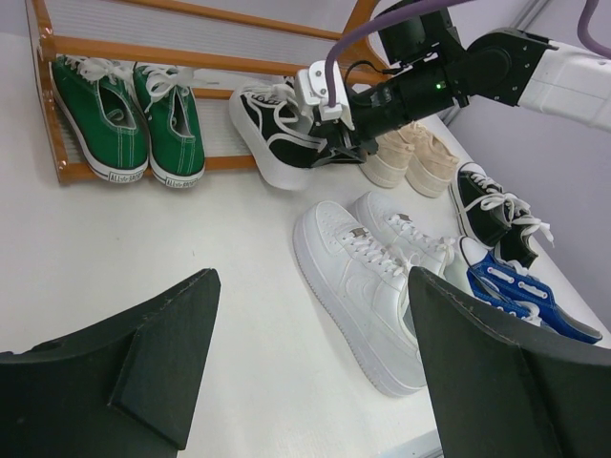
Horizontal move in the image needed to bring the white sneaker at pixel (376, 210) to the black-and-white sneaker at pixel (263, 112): left.
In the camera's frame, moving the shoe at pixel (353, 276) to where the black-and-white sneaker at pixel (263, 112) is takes 4.7 inches to the left, 8.9 inches up and 3.3 inches forward.
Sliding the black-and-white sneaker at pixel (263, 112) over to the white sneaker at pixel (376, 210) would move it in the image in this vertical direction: down.
